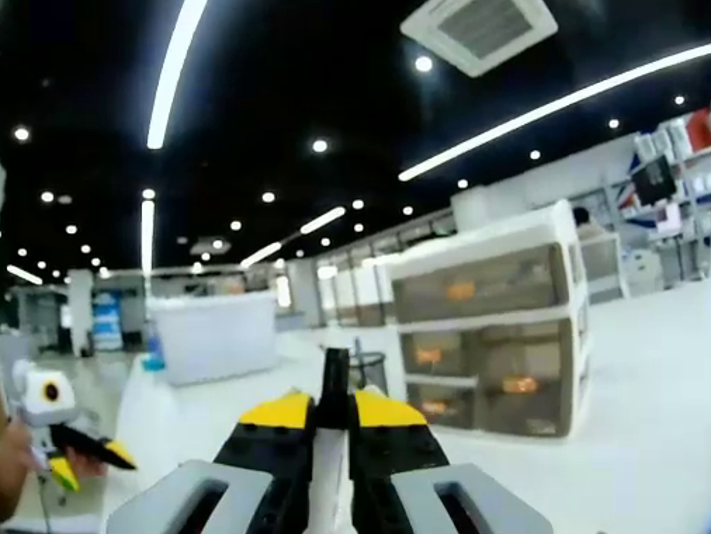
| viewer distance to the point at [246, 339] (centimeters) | 82 |
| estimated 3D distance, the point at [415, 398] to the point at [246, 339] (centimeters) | 61 |
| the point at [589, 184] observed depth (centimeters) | 382 |
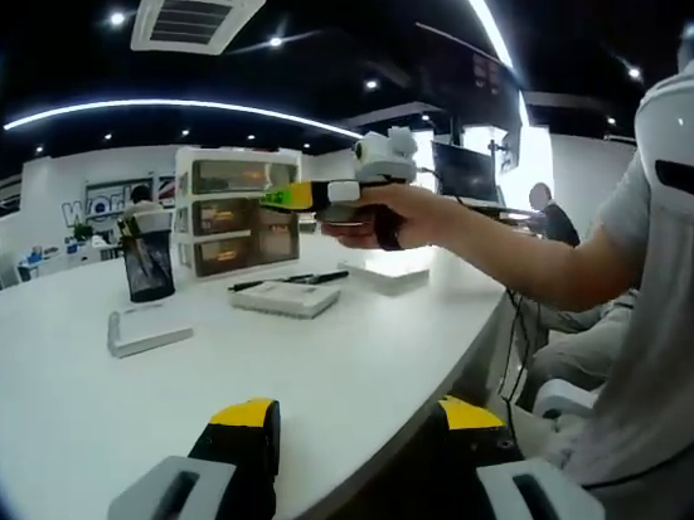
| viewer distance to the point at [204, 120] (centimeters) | 397 |
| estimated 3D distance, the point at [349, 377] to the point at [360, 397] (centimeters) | 2 |
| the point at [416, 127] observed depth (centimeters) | 466 |
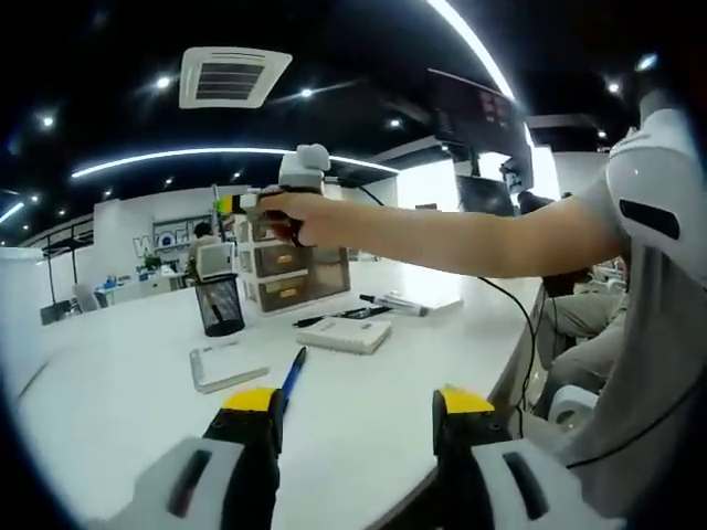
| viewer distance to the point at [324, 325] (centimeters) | 34 |
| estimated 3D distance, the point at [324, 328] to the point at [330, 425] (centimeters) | 18 |
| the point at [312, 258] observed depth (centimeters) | 50 |
